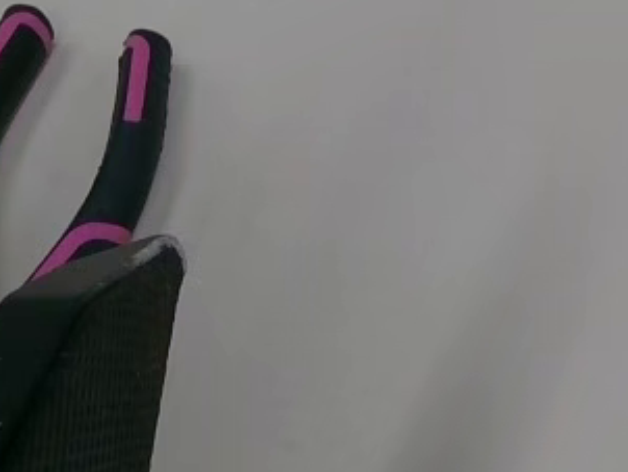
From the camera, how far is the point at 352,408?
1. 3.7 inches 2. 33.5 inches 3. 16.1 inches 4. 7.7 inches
4
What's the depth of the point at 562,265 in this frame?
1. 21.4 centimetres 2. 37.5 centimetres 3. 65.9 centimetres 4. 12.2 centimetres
1
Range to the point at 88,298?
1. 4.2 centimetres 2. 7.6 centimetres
2
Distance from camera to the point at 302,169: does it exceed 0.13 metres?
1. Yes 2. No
1
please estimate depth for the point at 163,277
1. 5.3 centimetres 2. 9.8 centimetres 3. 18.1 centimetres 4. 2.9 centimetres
2
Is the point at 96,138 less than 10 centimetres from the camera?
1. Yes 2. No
2
